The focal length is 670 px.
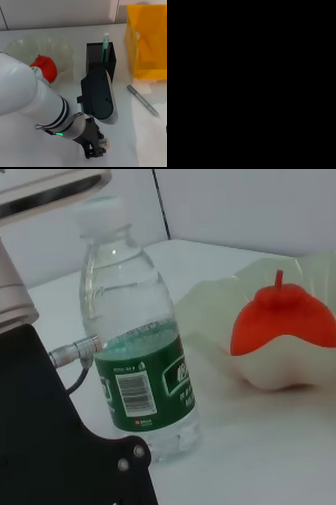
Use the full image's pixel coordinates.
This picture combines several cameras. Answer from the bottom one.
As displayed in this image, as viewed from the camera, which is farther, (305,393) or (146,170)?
(146,170)

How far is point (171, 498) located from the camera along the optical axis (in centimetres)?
42.0

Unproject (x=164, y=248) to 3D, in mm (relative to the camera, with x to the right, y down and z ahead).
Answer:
(-4, -133, 1013)

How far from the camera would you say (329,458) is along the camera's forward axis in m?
0.418

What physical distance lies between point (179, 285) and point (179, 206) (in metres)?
0.236

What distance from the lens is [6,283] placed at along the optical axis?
0.925 ft

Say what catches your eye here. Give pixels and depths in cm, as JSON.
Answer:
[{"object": "green label", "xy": [134, 356], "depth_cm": 42.9}]

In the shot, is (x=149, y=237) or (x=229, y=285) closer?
(x=229, y=285)

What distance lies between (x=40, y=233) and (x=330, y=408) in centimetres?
61.7

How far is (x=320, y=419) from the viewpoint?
46.3 centimetres

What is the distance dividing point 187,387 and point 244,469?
0.221ft

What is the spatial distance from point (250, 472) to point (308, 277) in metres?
0.261

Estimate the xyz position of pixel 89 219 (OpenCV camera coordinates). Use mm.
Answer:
(-47, -71, 409)

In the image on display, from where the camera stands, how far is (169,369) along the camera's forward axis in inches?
17.27

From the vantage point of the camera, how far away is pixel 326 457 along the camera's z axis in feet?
1.378

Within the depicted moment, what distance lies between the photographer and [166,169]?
1014 mm

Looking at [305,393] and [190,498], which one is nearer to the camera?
[190,498]

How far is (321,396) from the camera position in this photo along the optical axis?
493mm
